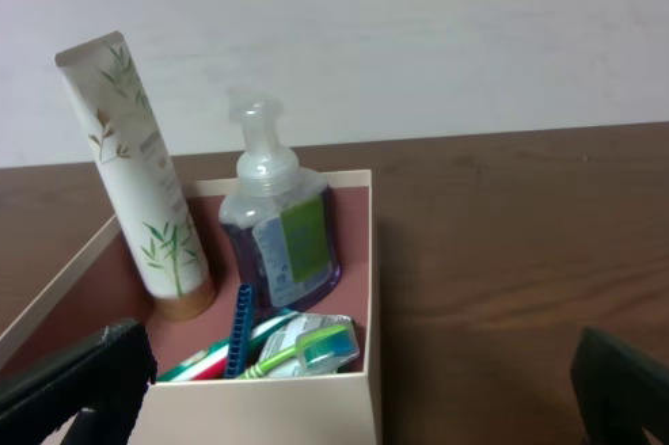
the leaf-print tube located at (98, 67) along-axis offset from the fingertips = 20 centimetres
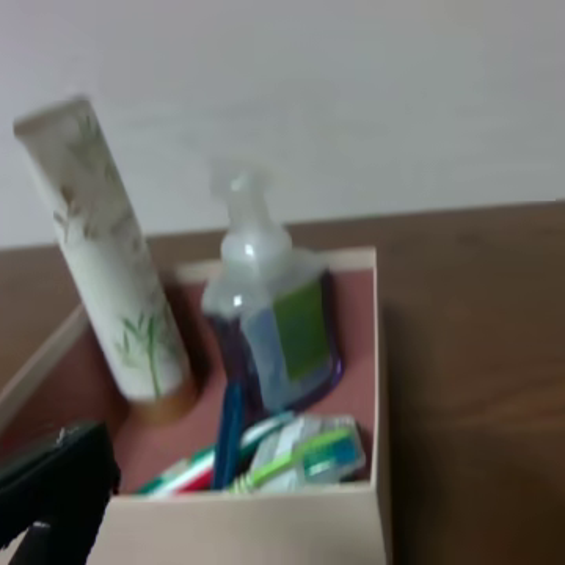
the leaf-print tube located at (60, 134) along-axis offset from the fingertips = 20 centimetres
